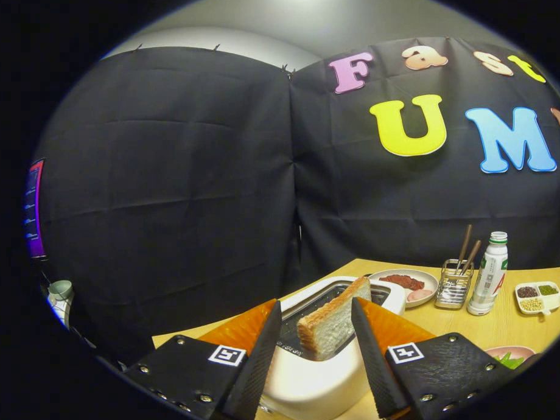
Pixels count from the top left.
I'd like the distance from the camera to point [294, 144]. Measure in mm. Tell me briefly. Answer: Its depth is about 1093 mm.
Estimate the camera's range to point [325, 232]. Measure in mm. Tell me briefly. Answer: Somewhere near 971 mm.
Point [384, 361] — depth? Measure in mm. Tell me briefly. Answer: That's 52 mm.
